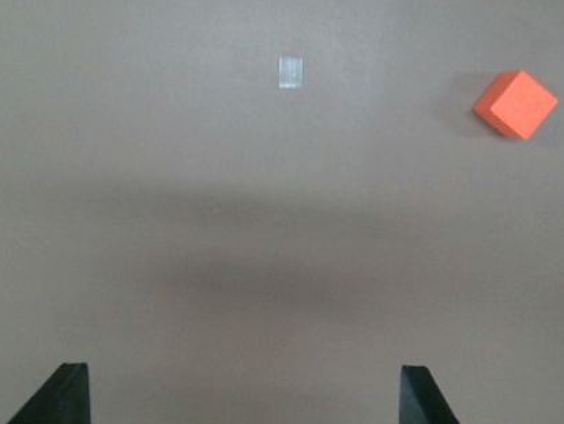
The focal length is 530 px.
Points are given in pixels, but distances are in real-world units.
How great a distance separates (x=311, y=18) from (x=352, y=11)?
43 millimetres

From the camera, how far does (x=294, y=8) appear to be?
53.2cm

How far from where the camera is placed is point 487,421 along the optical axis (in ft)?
2.06

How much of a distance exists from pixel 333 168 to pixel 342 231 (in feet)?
0.23

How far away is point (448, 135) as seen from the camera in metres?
0.56

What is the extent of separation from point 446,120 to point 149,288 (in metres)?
0.37

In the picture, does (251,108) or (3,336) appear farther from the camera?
(3,336)

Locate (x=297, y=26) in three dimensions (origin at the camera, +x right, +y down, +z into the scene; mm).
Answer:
(16, -192, 535)

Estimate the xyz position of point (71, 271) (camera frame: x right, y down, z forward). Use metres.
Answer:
(-0.232, 0.066, 0.584)

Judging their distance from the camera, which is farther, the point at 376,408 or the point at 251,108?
the point at 376,408

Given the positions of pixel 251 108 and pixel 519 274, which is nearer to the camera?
pixel 251 108

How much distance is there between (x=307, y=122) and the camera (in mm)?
555

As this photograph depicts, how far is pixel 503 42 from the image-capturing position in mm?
542

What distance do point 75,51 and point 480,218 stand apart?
46.7cm

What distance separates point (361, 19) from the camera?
0.54 m

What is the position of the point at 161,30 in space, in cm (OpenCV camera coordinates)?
(-12.5, -18.8, 53.4)

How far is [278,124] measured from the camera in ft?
1.82

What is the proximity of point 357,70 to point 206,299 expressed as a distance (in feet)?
0.98

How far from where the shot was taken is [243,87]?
547 mm

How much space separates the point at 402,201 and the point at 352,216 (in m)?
0.06

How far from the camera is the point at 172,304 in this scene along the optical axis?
1.948 feet
